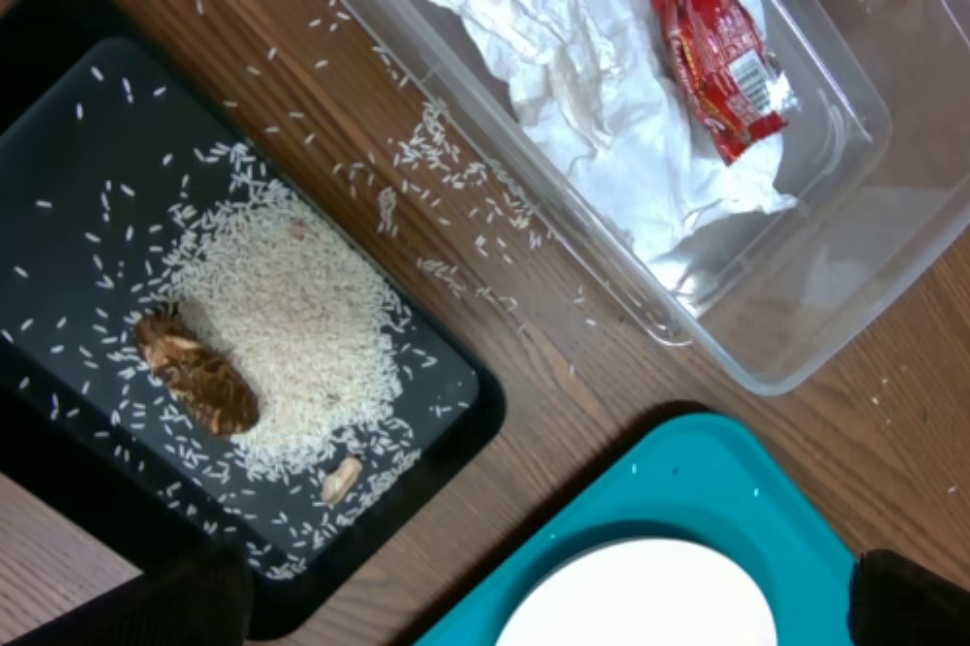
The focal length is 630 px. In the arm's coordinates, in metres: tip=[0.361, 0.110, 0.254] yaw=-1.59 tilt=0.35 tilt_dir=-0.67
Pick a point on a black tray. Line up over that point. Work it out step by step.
Black tray: pixel (28, 156)
Going straight down, the gripper lands at: (452, 333)
Offset right in the picture ~ -0.189 m
Offset up in the picture ~ 0.086 m
Picture right, in the arm's axes = (cos(yaw), sin(yaw)) = (cos(-1.59), sin(-1.59)) = (-0.019, -1.000)
Picture up, in the arm's axes = (-sin(yaw), cos(yaw)) = (1.000, -0.019)
Move = offset right * picture right + offset up * picture up = -0.189 * (-0.019, -1.000) + 0.086 * (1.000, -0.019) = (0.090, 0.187) m
Goal = tip + move = (0.361, 0.110) + (0.090, 0.187) = (0.451, 0.297) m
Length of the move = sqrt(0.090**2 + 0.187**2) = 0.208 m
Lined up before moving (within 0.02 m)? 0.208 >= 0.02, so no
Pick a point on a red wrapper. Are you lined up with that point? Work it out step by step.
Red wrapper: pixel (730, 76)
Going straight down, the gripper lands at: (452, 333)
Offset right in the picture ~ 0.137 m
Offset up in the picture ~ 0.132 m
Picture right, in the arm's axes = (cos(yaw), sin(yaw)) = (cos(-1.59), sin(-1.59)) = (-0.019, -1.000)
Picture up, in the arm's axes = (-sin(yaw), cos(yaw)) = (1.000, -0.019)
Move = offset right * picture right + offset up * picture up = 0.137 * (-0.019, -1.000) + 0.132 * (1.000, -0.019) = (0.129, -0.140) m
Goal = tip + move = (0.361, 0.110) + (0.129, -0.140) = (0.490, -0.030) m
Length of the move = sqrt(0.129**2 + (-0.140)**2) = 0.190 m
Lined up (within 0.02 m)? 0.190 >= 0.02, so no
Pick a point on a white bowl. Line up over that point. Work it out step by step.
White bowl: pixel (643, 623)
Going straight down, the gripper lands at: (452, 333)
Offset right in the picture ~ 0.114 m
Offset up in the picture ~ -0.186 m
Picture right, in the arm's axes = (cos(yaw), sin(yaw)) = (cos(-1.59), sin(-1.59)) = (-0.019, -1.000)
Picture up, in the arm's axes = (-sin(yaw), cos(yaw)) = (1.000, -0.019)
Move = offset right * picture right + offset up * picture up = 0.114 * (-0.019, -1.000) + (-0.186) * (1.000, -0.019) = (-0.188, -0.110) m
Goal = tip + move = (0.361, 0.110) + (-0.188, -0.110) = (0.173, 0.000) m
Length of the move = sqrt((-0.188)**2 + (-0.110)**2) = 0.218 m
Lined up before moving (within 0.02 m)? 0.218 >= 0.02, so no
